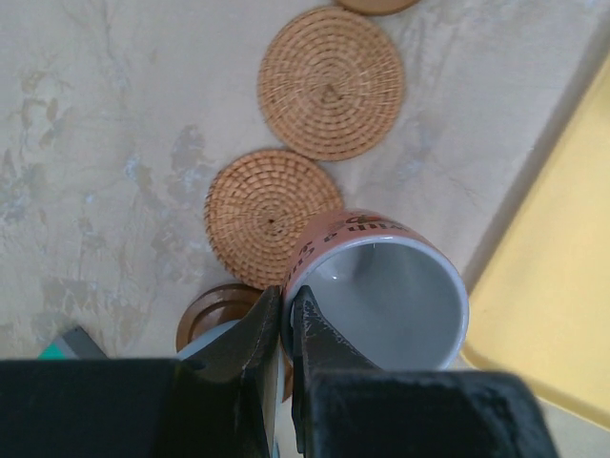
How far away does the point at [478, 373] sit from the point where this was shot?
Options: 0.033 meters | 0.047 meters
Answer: 0.033 meters
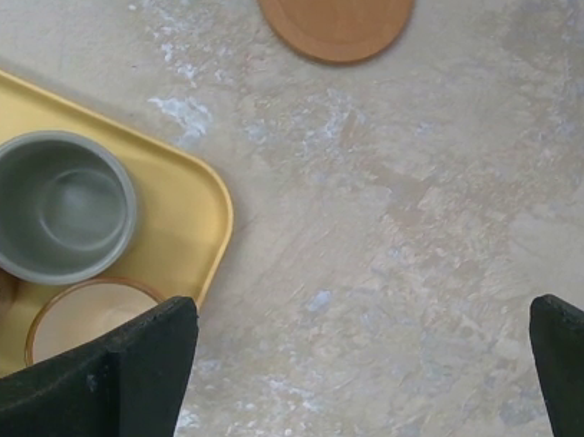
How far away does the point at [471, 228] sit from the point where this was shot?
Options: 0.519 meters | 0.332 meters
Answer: 0.332 meters
